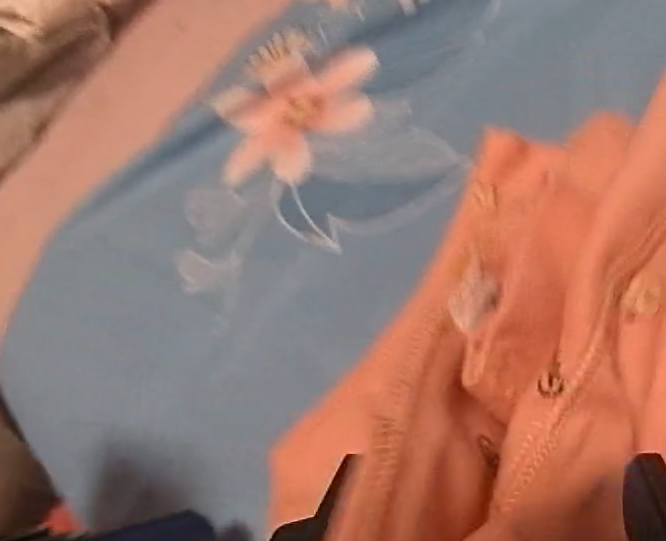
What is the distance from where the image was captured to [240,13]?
1.683 ft

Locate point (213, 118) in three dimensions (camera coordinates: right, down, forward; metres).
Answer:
(-0.079, -0.094, 0.380)

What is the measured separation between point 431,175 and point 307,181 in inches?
2.78

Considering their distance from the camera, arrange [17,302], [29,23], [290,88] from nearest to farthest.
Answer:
[290,88] → [17,302] → [29,23]

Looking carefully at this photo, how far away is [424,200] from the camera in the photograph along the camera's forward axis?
0.27m

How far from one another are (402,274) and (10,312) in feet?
1.05

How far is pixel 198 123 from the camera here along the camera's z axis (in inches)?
15.16

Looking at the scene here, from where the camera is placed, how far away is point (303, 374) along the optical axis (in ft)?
0.80

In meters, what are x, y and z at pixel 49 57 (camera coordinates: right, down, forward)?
(-0.320, -0.226, 0.597)

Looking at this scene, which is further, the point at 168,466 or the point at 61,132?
the point at 61,132

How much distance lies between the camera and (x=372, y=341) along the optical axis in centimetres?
23.5

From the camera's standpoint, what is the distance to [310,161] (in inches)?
12.73

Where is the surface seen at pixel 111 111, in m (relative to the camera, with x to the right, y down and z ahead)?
(-0.208, -0.142, 0.530)

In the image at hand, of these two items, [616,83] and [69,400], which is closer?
[616,83]

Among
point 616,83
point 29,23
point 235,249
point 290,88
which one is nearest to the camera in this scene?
point 616,83

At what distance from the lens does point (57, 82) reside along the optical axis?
619mm

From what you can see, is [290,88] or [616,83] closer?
[616,83]

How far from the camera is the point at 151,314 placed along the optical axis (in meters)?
0.32

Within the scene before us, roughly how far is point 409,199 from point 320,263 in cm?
4.8

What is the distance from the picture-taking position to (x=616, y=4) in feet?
0.94

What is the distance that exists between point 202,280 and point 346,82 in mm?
143

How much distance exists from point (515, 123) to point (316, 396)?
0.15m

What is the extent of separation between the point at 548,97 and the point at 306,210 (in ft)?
0.41
